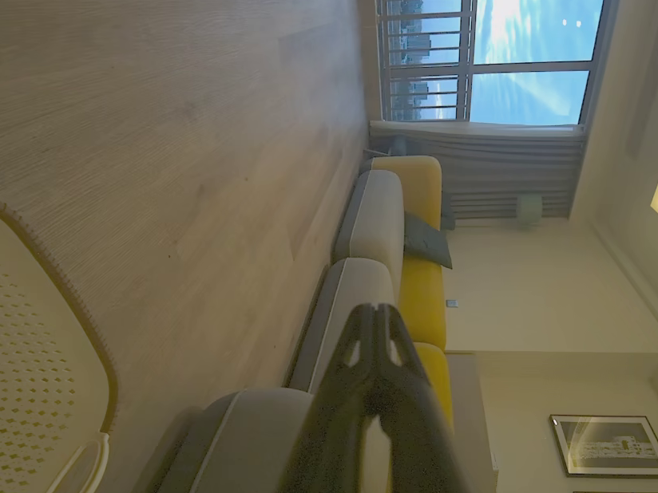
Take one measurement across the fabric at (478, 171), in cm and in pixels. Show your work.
True span ≈ 93.4 cm
Edge pixels: (478, 123), (478, 217)
Apparent span = 217 − 123 = 94 px
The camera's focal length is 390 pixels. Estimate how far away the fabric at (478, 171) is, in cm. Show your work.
Distance from the camera = focal length × true span / apparent span = 390 × 93.4 / 94 = 387.5 cm
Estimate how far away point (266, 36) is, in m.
1.279
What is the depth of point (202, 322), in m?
0.898
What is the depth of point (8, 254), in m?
0.341
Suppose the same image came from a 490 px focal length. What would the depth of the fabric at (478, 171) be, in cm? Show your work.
Distance from the camera = focal length × true span / apparent span = 490 × 93.4 / 94 = 486.9 cm
